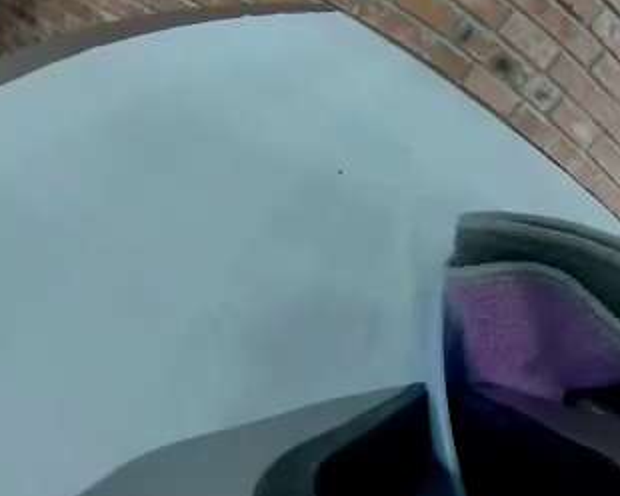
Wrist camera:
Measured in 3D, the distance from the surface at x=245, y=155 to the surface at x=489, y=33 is 50 centimeters.
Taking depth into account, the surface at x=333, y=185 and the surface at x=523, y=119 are 50 centimeters apart.
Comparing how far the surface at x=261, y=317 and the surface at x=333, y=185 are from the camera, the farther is the surface at x=333, y=185.
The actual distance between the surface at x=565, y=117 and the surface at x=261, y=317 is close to 61 centimeters.
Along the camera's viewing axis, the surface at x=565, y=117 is 39 centimeters out.
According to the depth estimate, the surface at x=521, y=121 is 44 centimeters from the camera.
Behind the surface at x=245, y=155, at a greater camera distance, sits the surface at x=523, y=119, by 27 centimeters.
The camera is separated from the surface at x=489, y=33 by 38 centimeters.
